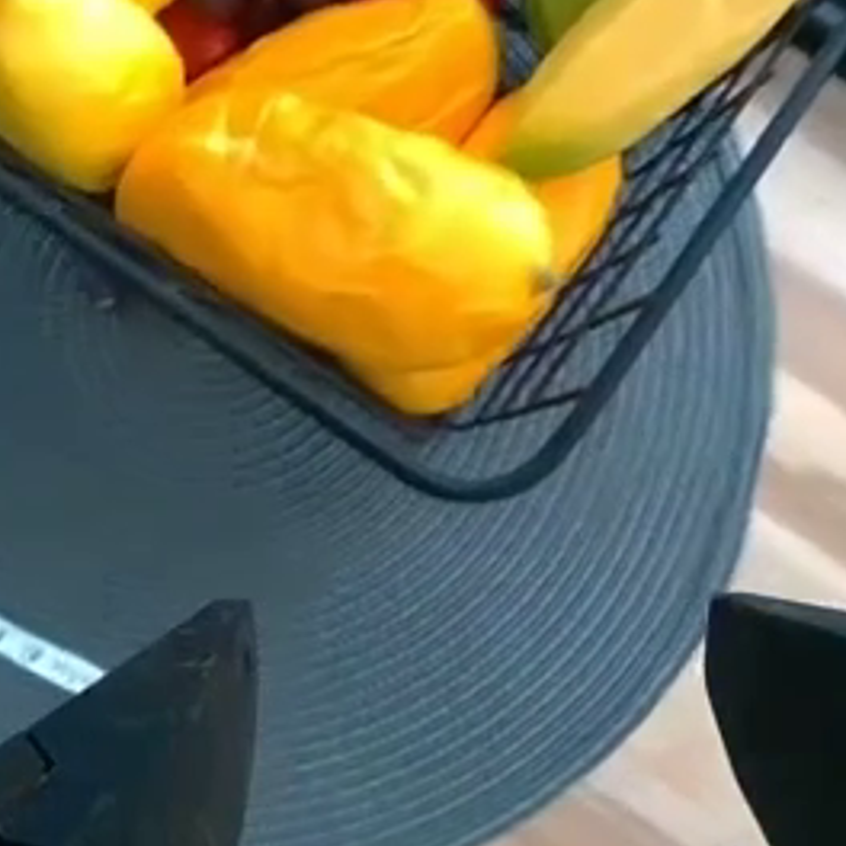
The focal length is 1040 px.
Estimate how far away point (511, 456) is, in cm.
33.7
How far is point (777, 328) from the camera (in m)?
0.347
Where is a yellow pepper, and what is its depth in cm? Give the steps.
Position in the image: (354, 229)
Edge pixels: (154, 133), (530, 321)
Apparent span = √((530 - 154)² + (321 - 133)²) = 420 px
Physical span ≈ 10.4 cm
Distance from the camera = focal length × physical span / apparent span = 1040 × 10.4 / 420 = 25.8 cm
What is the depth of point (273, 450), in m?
0.334
